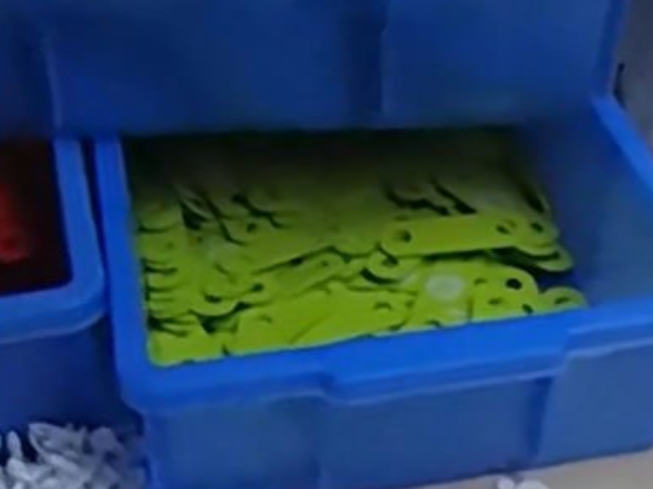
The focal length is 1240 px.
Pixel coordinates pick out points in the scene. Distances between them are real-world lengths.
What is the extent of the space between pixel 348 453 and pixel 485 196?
0.618ft

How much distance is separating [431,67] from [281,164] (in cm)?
13.0

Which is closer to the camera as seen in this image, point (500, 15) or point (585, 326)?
point (585, 326)

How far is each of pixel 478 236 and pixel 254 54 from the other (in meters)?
0.16

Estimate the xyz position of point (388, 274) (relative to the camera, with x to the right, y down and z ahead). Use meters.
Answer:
(0.030, 0.015, 0.616)

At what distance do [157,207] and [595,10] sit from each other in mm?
237

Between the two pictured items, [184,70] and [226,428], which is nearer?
[226,428]

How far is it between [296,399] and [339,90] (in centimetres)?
15.3

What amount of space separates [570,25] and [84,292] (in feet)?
0.77

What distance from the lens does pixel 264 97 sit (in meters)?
0.55

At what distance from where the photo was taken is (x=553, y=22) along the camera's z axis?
0.53m

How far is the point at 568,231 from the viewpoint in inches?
24.34

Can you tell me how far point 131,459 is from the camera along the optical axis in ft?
1.71

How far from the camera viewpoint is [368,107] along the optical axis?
55.3 cm

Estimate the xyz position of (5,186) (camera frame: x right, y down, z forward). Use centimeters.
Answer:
(-15.0, -2.7, 57.5)

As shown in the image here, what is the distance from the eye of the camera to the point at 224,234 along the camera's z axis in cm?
62.8

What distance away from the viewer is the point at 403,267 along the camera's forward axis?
0.62 metres

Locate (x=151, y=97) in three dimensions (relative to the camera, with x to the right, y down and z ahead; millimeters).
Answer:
(-78, -65, 546)

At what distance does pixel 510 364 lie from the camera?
470mm

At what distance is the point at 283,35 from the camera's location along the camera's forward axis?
528 mm
